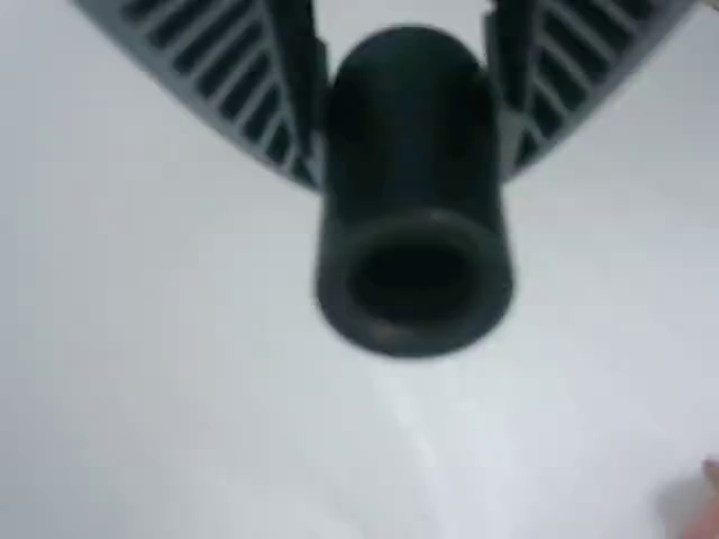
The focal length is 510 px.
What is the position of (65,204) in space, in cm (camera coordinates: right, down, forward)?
(-13.3, -2.6, 23.8)

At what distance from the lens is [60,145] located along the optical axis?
0.230m

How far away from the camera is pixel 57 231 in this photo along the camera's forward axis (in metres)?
0.242

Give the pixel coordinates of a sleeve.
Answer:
(413, 270)

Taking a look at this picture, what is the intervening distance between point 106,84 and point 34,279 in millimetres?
101

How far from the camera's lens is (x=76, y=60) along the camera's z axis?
0.219 meters

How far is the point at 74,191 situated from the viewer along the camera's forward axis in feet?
0.775

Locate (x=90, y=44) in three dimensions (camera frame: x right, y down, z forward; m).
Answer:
(-0.111, -0.092, 0.217)

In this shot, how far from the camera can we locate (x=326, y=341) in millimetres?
260

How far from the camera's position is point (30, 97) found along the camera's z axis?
224 millimetres

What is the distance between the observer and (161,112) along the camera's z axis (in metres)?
0.226

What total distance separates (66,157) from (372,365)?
175 mm

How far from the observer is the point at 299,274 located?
24.9 centimetres
